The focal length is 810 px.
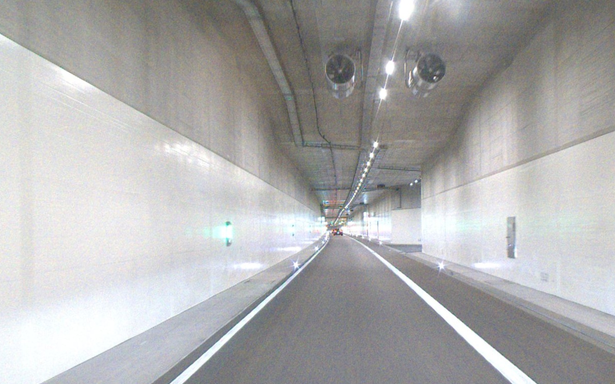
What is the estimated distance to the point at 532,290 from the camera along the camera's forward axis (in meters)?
17.8

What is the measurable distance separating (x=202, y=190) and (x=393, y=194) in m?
60.6

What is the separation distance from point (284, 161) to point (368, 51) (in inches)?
720

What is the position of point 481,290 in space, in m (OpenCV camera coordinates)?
(4.07, 2.20, 18.65)

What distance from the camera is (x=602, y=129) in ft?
46.5

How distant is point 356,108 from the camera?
3034 cm

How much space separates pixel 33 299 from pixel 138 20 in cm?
542

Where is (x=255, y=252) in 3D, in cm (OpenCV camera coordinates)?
(-163, 181, 2551)

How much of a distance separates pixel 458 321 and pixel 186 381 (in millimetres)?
5986

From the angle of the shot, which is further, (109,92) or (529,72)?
(529,72)

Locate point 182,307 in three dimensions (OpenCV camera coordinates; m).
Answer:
(-2.18, 1.93, 14.34)

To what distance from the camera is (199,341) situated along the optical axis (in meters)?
10.7

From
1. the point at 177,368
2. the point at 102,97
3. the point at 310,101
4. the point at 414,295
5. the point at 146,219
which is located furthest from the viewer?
the point at 310,101

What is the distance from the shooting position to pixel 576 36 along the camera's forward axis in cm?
1578

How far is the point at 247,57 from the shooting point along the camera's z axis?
2263 centimetres

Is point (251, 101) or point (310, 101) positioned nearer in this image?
point (251, 101)

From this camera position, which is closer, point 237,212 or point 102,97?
point 102,97

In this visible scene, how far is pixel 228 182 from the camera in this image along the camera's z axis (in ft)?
66.0

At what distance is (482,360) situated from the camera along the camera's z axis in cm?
916

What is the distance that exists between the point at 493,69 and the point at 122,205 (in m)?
16.5

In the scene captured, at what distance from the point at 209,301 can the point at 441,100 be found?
1575cm

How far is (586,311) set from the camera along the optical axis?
1359 cm

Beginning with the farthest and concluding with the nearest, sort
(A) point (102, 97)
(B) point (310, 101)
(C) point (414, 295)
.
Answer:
(B) point (310, 101) > (C) point (414, 295) > (A) point (102, 97)
